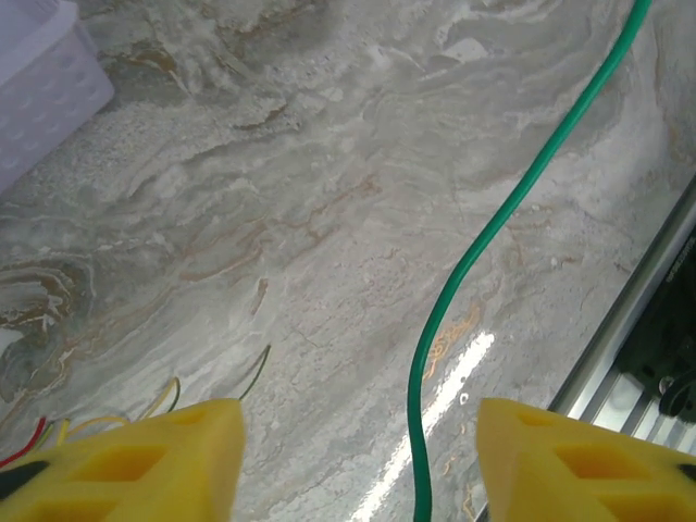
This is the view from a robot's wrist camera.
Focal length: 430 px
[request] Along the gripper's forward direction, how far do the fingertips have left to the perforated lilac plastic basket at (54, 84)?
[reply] 6.6 in.
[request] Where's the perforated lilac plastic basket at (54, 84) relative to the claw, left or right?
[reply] Left!
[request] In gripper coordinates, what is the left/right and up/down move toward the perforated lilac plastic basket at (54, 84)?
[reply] 6.3 in to the left; 2.4 in up.
